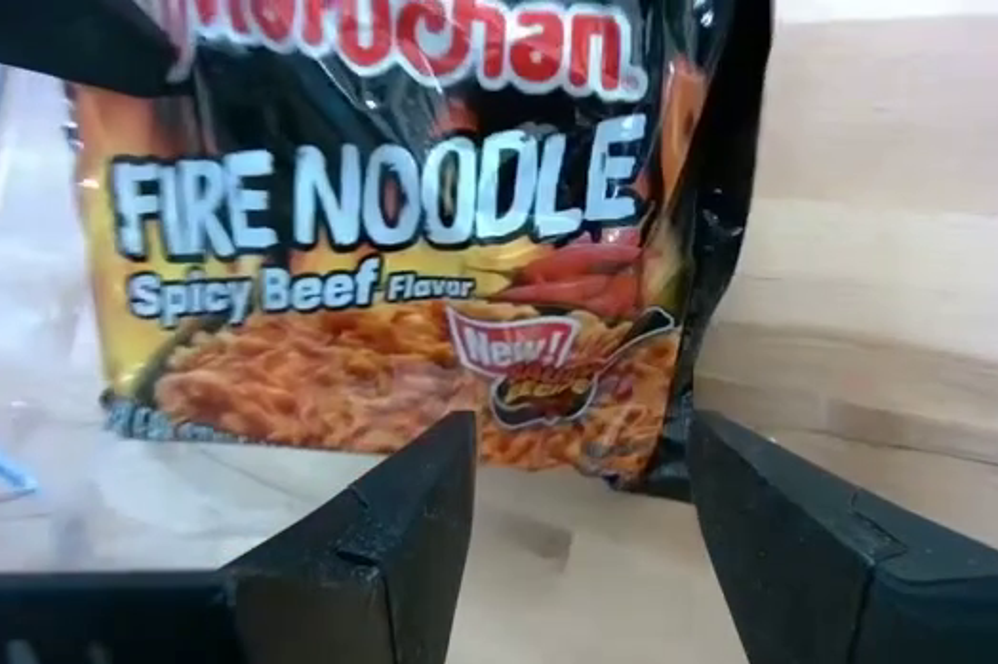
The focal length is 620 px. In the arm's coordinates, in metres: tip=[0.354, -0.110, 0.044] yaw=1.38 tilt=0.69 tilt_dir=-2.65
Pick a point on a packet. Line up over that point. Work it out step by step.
Packet: at (416, 221)
Going straight down, the gripper lands at: (634, 444)
Error right in the picture ≈ -0.027 m
Error up in the picture ≈ 0.040 m
Picture right, in the arm's axes = (cos(yaw), sin(yaw)) = (cos(1.38), sin(1.38)) = (0.190, 0.982)
Picture up, in the arm's axes = (-sin(yaw), cos(yaw)) = (-0.982, 0.190)
Move = error right × picture right + error up × picture up = -0.027 × (0.190, 0.982) + 0.040 × (-0.982, 0.190) = (-0.044, -0.019) m
Target = tip + move = (0.354, -0.110) + (-0.044, -0.019) = (0.310, -0.129) m
Length of the move = √((-0.044)² + (-0.019)²) = 0.048 m
Lined up to begin with (within 0.02 m)? 0.048 ≥ 0.02, so no
